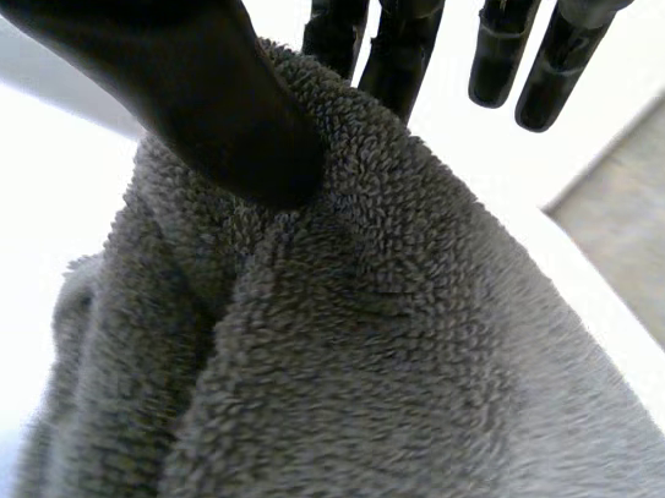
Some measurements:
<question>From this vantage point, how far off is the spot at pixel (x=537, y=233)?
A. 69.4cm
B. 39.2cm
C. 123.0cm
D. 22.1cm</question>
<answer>A</answer>
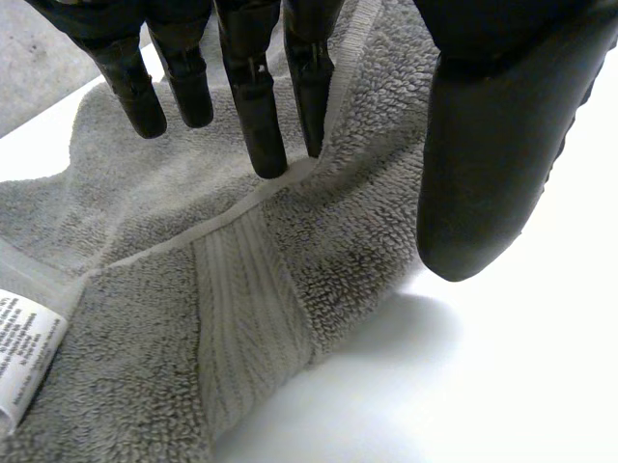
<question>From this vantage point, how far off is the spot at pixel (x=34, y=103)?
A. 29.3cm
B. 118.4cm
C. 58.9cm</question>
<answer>C</answer>
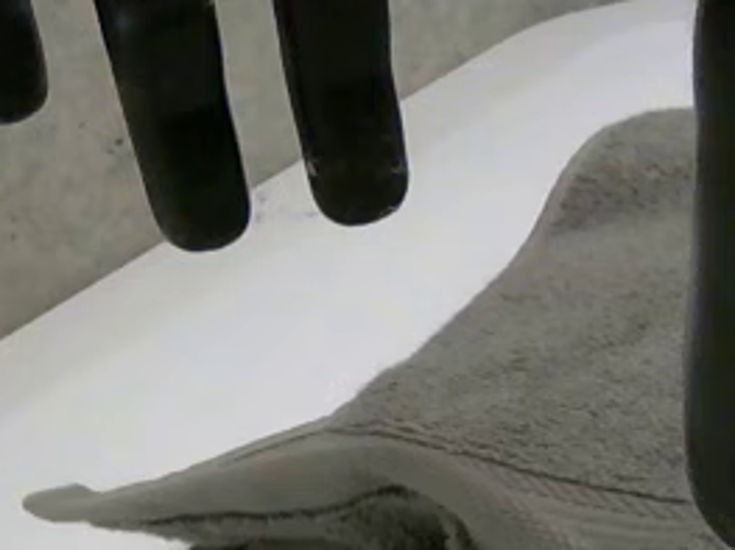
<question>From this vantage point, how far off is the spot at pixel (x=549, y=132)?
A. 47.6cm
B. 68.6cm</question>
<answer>B</answer>
